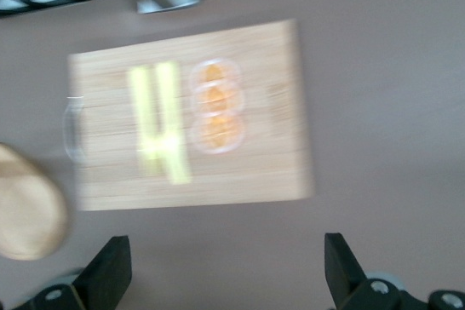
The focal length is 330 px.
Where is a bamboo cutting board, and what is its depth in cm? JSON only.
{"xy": [192, 120], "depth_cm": 45.9}
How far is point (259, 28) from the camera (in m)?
0.451
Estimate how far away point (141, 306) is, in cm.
48.1
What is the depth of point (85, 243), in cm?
50.1
